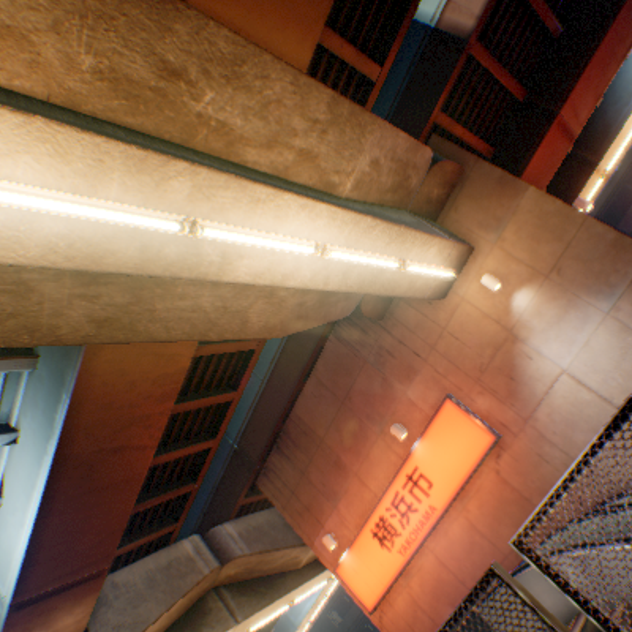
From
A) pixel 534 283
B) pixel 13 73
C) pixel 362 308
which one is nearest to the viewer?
pixel 13 73

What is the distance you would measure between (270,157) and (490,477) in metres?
8.89

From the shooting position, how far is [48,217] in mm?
5505

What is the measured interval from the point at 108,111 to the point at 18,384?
6.27m

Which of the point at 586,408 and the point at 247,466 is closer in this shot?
the point at 586,408

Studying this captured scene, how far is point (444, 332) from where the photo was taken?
41.3 feet

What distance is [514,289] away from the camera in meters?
11.4

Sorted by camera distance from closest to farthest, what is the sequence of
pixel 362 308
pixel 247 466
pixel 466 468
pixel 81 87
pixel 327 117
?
1. pixel 81 87
2. pixel 327 117
3. pixel 466 468
4. pixel 362 308
5. pixel 247 466

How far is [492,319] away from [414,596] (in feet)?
25.7

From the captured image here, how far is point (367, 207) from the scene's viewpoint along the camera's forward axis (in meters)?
9.56

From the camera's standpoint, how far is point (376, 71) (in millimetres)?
11149

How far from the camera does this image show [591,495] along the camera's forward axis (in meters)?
10.1

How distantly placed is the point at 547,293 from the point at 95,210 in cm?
914

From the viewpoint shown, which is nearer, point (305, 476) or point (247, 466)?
point (305, 476)

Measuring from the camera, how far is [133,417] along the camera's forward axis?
10.0 m

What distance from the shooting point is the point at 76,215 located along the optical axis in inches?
222

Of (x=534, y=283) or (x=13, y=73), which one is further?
(x=534, y=283)

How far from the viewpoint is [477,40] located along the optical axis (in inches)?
518

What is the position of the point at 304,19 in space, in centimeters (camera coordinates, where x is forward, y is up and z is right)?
(775, 422, -11)

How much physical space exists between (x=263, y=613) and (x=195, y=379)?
997cm

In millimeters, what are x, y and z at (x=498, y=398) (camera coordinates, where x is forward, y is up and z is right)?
(11587, -2012, 4416)

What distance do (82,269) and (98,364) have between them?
3.22m

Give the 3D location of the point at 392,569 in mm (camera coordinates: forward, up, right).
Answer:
(13267, -7034, 2146)
